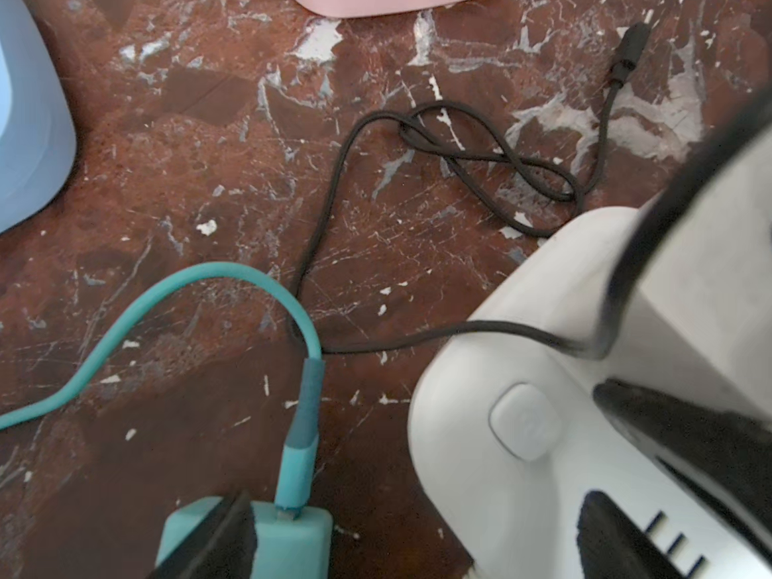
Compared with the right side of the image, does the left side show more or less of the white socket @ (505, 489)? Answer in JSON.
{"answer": "less"}
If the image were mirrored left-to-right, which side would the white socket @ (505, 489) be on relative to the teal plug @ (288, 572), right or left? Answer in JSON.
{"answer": "left"}
